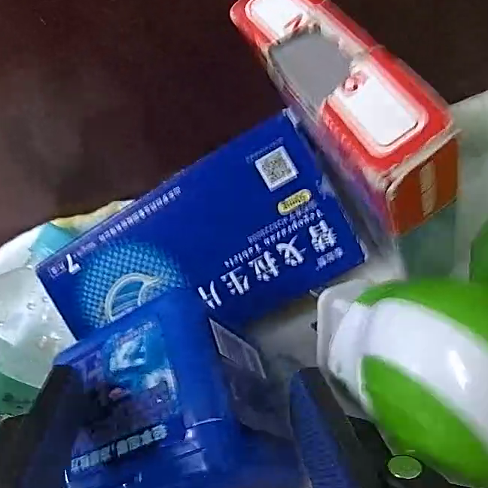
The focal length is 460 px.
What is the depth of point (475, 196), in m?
0.145
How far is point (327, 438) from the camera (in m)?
0.085
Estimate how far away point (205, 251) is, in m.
0.147
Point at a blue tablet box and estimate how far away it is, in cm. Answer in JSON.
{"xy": [248, 227], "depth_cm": 14.3}
